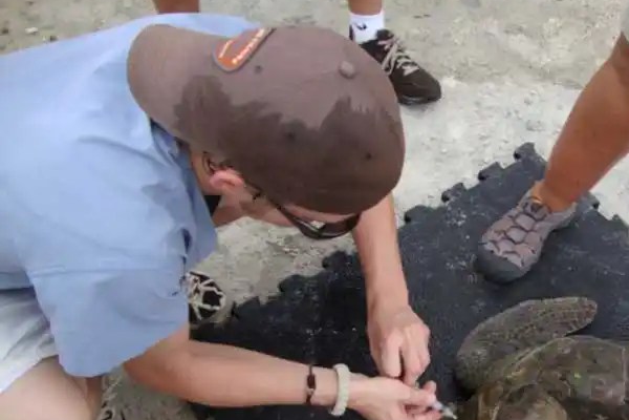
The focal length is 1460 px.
| the beaded bracelet at (x=341, y=390) overall length | 0.07 m |
| the small tool in hand at (x=439, y=405) or the eyeglasses at (x=317, y=226) nearer camera | the eyeglasses |
| straight-line distance the beaded bracelet at (x=341, y=390) to the eyeglasses at (x=317, y=226) | 0.27 m |
